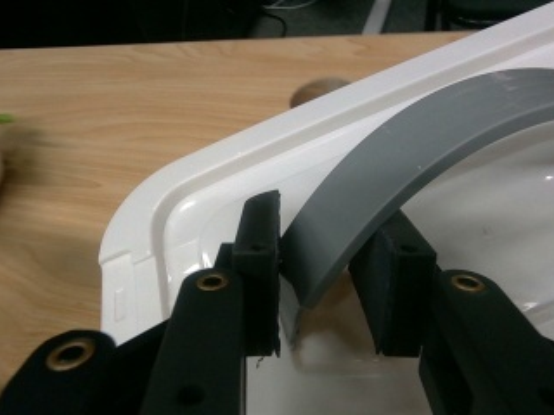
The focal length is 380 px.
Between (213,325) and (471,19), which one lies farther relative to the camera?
(471,19)

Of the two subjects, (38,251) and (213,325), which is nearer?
(213,325)

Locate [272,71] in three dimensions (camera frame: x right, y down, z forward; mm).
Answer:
(-3, -112, 310)

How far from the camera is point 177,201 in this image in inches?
5.60

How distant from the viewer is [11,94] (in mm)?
402

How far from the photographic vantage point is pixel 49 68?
0.421 m

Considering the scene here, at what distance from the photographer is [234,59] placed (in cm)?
33.8

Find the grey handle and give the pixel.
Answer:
(449, 130)

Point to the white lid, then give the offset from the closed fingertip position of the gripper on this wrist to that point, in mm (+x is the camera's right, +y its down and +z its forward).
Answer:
(173,199), offset (-48, -11, 29)

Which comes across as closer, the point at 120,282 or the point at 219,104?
the point at 120,282

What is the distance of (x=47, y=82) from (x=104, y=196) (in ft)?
0.731

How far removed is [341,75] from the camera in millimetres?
286

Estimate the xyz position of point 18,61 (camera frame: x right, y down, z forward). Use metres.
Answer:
(-0.314, -0.178, 0.454)

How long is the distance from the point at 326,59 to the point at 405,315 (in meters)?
0.269

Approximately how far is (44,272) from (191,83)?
19.0 cm

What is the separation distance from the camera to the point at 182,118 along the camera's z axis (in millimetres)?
299

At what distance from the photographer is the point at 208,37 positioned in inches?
57.60

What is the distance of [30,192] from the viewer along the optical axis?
0.286 meters

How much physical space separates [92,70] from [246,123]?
22.1 cm
